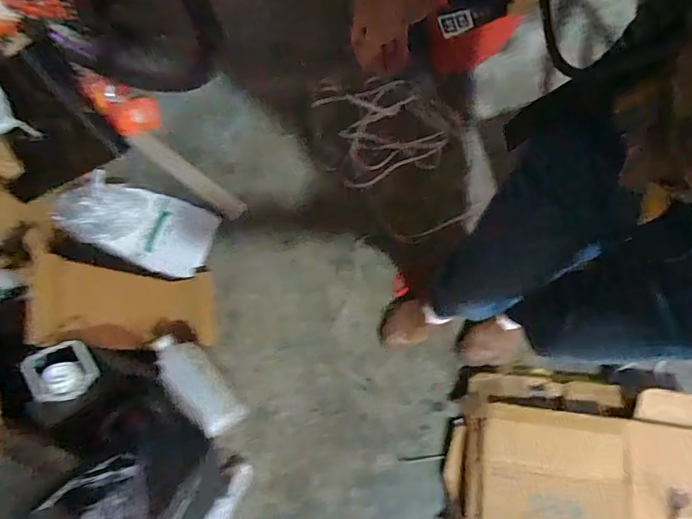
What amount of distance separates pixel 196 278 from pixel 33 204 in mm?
412

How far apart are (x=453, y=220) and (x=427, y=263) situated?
128 mm

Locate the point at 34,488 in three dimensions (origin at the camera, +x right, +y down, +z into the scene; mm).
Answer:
(-433, 319, 635)

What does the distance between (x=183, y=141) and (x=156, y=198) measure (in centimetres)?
18.4

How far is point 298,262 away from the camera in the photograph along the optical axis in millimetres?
1199

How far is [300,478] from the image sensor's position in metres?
1.02

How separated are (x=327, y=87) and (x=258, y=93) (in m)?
0.20

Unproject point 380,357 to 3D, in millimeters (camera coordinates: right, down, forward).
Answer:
(84, 237, 1102)

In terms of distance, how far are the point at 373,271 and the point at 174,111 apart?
0.71 meters

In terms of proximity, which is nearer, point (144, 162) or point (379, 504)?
point (379, 504)

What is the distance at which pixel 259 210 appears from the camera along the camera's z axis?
1.26m

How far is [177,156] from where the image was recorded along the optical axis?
1.24 m

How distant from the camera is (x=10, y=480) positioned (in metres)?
0.64

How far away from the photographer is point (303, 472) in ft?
3.37

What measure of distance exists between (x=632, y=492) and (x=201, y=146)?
131.4cm

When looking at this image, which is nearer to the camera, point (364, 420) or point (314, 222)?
point (364, 420)

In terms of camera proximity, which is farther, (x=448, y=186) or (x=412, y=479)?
(x=448, y=186)

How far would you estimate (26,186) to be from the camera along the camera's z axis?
3.514 ft

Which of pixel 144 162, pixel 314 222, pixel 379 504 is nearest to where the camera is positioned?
pixel 379 504

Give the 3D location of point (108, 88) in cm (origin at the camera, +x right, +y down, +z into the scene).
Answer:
(-63.7, -45.9, 122.6)

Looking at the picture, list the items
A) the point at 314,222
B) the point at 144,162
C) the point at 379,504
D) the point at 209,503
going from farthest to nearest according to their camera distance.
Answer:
the point at 314,222 → the point at 144,162 → the point at 379,504 → the point at 209,503

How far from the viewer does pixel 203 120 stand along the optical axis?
128.6cm

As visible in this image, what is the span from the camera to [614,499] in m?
0.94
